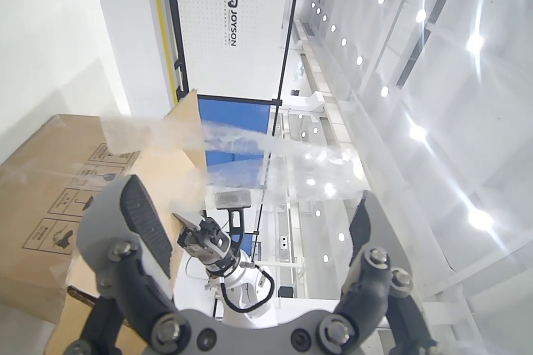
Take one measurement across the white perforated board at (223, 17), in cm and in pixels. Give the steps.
True size ≈ 92.7 cm
Edges: (180, 17), (282, 17)
Size in pixels = 282 - 180 = 102 px
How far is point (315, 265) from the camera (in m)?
5.447
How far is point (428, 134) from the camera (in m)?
4.018
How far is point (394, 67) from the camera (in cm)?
465.3
